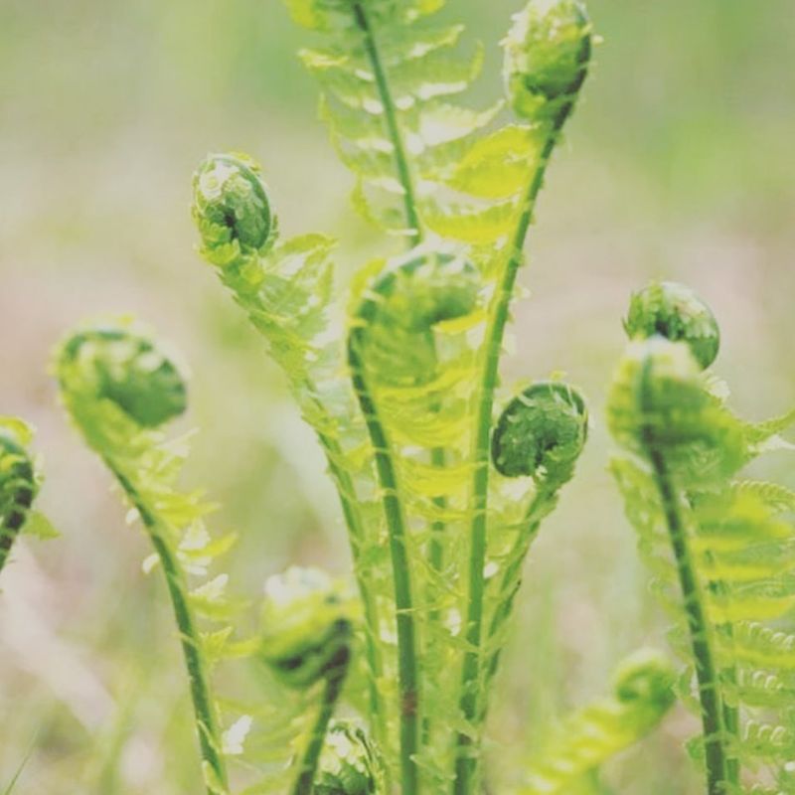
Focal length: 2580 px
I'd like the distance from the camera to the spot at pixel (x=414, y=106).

847 millimeters

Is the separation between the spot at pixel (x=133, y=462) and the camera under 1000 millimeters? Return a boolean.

true

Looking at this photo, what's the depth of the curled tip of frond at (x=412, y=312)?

691 millimeters

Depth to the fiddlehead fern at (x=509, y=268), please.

748 millimeters

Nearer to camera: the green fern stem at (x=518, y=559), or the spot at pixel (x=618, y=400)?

the spot at pixel (x=618, y=400)

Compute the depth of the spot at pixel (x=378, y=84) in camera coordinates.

831 millimeters

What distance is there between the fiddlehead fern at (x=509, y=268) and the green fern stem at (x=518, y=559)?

96 millimeters

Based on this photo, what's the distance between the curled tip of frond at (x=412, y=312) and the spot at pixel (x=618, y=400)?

67 millimeters

